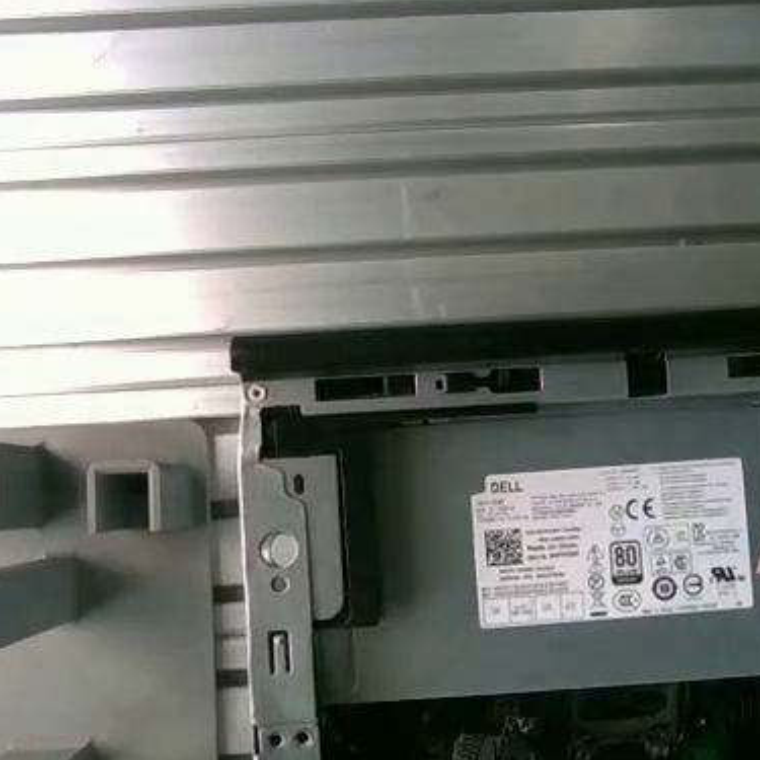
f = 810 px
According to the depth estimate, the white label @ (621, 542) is 22.6 centimeters from the camera.
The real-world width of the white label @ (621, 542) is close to 4.1 centimeters.
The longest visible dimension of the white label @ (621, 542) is 7.7 centimeters.
